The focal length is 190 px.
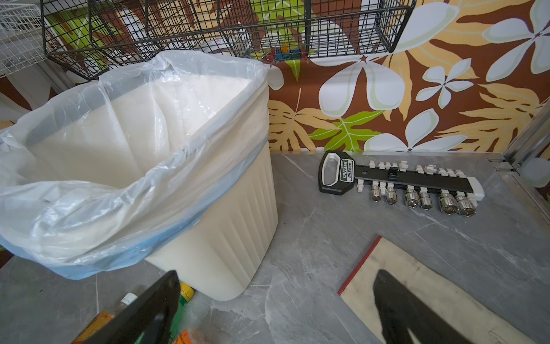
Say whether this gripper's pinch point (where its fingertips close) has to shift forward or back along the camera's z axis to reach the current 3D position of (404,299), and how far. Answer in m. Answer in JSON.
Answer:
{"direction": "back", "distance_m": 0.026}

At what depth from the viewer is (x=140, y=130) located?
31.3 cm

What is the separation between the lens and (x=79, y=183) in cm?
11.7

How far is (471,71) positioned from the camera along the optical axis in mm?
379

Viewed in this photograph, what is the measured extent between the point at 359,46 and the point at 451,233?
14.68 inches

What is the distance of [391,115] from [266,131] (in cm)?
38.0

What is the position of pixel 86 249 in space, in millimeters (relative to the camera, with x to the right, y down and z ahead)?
(-110, 43, 112)

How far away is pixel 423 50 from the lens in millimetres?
369

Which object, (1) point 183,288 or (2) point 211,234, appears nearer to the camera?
(2) point 211,234

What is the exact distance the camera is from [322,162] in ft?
1.626

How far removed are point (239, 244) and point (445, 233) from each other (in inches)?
14.84

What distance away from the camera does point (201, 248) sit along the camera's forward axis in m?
0.195

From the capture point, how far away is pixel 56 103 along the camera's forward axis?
0.756ft

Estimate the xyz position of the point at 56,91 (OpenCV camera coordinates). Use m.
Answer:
(-0.638, -0.219, 0.564)

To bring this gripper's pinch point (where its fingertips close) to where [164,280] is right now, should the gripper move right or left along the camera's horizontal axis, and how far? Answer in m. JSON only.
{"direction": "left", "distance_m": 0.049}

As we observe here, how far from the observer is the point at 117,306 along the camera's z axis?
0.357 meters

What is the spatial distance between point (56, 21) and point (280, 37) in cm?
51.6

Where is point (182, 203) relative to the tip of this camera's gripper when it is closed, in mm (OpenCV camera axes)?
(-69, -28, 52)

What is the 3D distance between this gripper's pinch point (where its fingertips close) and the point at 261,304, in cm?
28.1

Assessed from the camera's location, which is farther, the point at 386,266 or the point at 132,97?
the point at 386,266

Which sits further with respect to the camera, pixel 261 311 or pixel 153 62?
pixel 261 311

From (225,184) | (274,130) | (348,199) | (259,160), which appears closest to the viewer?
(225,184)

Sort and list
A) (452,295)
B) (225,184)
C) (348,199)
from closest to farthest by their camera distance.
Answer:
(225,184)
(452,295)
(348,199)

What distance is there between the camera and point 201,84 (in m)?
0.297

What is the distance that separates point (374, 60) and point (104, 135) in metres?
0.491

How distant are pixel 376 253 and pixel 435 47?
0.375m

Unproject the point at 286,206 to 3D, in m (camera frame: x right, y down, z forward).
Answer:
(0.028, 0.076, 0.444)
